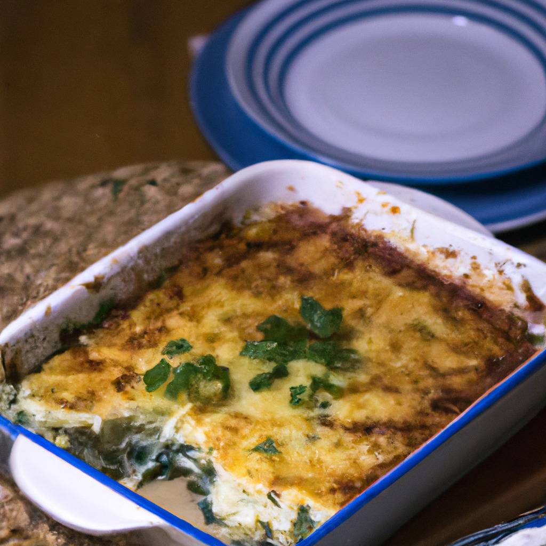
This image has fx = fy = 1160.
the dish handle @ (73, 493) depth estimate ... 53 cm
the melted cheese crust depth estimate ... 60 cm
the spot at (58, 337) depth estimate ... 58 cm
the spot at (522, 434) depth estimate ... 59 cm
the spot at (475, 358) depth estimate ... 58 cm
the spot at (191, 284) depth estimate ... 61 cm
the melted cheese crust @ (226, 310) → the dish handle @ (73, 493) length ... 13 cm
